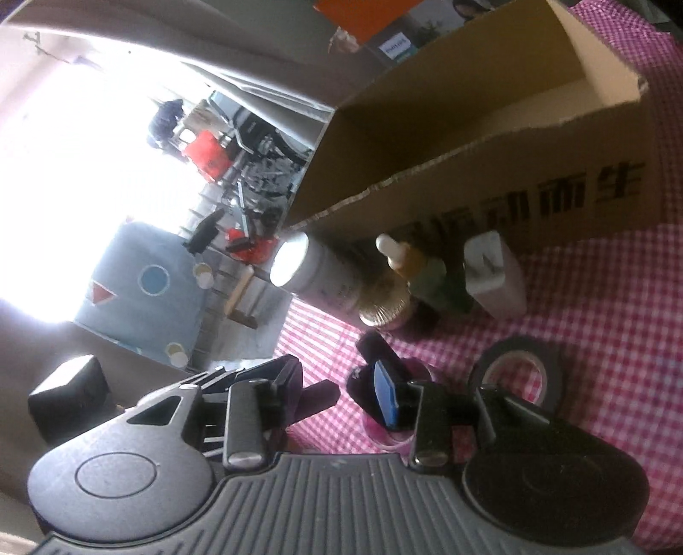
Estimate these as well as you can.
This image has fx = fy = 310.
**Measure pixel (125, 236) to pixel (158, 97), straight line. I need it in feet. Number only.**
3.8

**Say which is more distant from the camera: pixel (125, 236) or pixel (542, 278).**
pixel (125, 236)

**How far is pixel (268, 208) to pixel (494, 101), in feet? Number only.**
5.5

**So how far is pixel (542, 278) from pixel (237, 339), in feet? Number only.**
5.7

